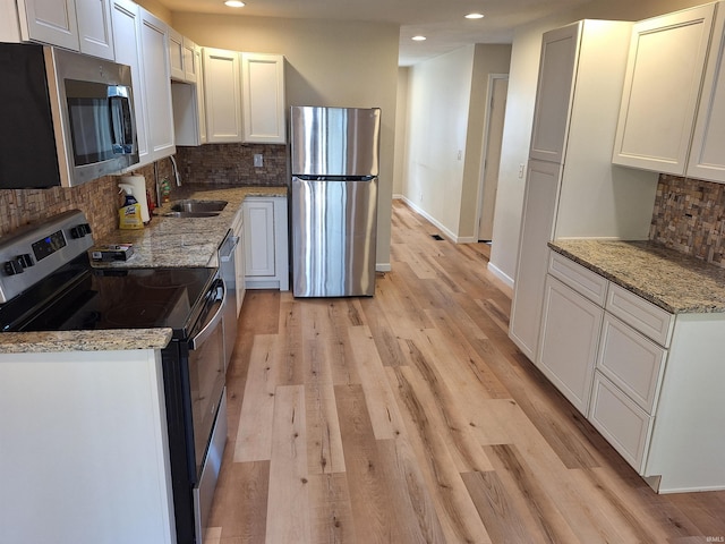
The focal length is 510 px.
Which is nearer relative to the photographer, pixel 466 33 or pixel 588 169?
pixel 588 169

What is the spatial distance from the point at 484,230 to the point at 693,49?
4387 mm

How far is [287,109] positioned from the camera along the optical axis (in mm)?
4754

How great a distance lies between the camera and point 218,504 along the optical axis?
2160 millimetres

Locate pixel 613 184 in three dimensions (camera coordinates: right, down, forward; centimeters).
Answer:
(147, -51, 299)

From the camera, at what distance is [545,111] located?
3109 mm

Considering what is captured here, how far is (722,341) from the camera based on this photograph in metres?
2.14

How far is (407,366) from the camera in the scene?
3404mm

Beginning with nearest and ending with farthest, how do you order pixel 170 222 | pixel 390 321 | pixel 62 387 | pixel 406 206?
pixel 62 387 → pixel 170 222 → pixel 390 321 → pixel 406 206

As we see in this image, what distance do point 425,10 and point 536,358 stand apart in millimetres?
2819

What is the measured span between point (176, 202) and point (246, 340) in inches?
47.9

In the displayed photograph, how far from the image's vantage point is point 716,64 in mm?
2250

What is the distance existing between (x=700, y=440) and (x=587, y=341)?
65 cm

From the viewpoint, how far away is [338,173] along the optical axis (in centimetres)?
431

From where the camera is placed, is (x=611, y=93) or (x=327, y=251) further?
(x=327, y=251)

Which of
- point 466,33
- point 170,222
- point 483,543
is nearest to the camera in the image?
point 483,543

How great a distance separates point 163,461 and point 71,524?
1.23 feet

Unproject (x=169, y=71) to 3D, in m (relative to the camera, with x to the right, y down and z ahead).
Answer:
(-1.20, -1.24, 3.18)

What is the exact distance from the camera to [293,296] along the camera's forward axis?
4.59 meters

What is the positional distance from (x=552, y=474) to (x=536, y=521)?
0.35 meters

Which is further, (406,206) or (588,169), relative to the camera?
(406,206)

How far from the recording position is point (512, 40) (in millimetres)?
5402

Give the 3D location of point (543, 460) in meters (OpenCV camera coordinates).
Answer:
(0.88, 0.92, 2.50)
